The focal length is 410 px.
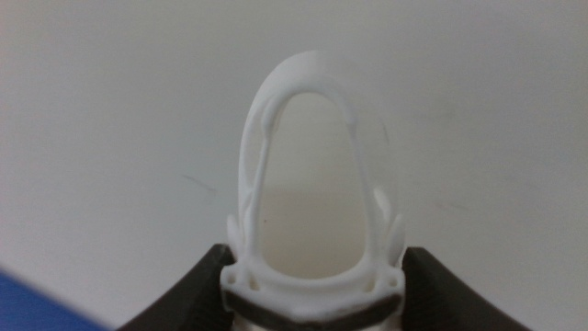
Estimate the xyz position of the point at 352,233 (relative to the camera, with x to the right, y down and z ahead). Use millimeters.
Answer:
(26, 30, 184)

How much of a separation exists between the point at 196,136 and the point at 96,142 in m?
0.05

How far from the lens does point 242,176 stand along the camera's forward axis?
0.20 meters

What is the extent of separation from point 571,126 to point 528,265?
2.57 inches

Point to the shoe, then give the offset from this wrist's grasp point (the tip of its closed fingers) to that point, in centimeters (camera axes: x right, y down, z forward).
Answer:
(312, 157), offset (0.2, -3.5, 6.9)

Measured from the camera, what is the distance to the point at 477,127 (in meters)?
0.19

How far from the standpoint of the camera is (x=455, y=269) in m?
0.19

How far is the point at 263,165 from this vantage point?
0.611 ft

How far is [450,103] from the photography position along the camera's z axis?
19.2 centimetres

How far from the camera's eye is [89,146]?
8.05 inches

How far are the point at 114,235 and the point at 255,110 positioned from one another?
0.09 metres

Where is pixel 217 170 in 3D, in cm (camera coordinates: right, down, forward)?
(-3.8, 0.3, 20.3)

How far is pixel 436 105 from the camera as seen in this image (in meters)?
0.19

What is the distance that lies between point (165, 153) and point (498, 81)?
0.522 ft

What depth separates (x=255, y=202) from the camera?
18.1 cm
